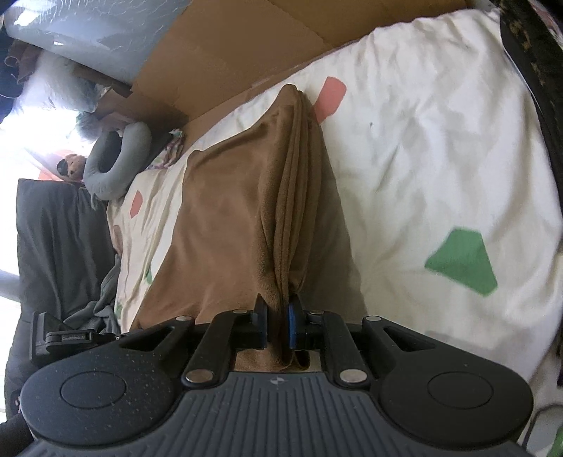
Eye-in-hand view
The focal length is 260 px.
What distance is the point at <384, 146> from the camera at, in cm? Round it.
Looks like 21cm.
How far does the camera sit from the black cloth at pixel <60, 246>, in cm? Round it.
64cm or so.
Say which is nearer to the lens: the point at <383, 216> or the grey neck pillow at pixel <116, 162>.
The point at <383, 216>, it seems.
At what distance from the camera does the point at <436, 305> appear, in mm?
Estimated at 152mm.
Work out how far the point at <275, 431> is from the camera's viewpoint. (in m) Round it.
I'd say 0.04m.
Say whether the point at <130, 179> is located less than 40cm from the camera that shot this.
No.
